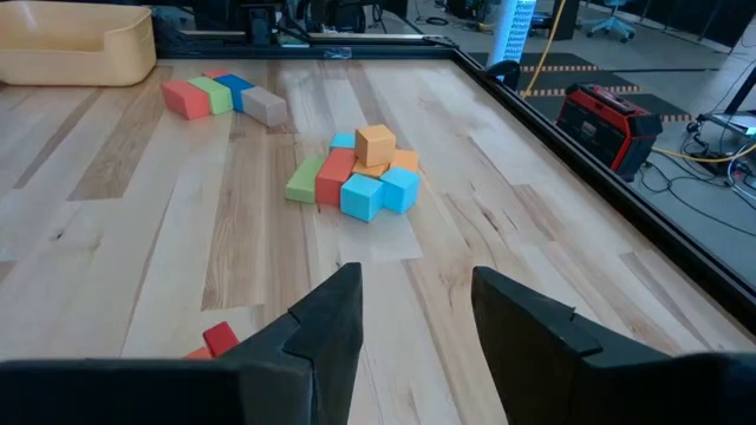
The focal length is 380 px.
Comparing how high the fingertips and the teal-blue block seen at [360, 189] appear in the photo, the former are lower.
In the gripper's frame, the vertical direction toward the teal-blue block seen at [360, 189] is down.
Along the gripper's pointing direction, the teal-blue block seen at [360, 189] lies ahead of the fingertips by 23.6 cm.
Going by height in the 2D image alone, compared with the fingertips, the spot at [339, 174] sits higher.
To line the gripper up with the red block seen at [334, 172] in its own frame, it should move 5.8 cm left and 3.4 cm down.
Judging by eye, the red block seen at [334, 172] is 36.2 cm from the camera.
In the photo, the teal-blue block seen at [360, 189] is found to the left of the gripper.
